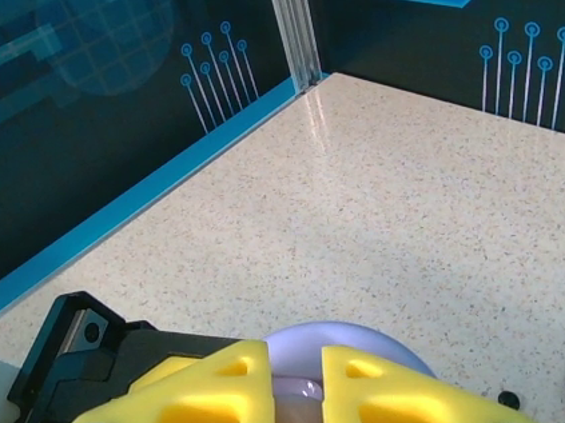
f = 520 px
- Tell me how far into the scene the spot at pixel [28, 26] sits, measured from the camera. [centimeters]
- Approx. 58.4 cm
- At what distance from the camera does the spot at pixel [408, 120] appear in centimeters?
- Approx. 70.9 cm
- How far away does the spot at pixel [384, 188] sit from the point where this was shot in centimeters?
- Approx. 62.0 cm
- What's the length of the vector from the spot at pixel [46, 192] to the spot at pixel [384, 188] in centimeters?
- Approx. 42.9 cm
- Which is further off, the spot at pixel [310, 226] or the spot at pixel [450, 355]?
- The spot at pixel [310, 226]
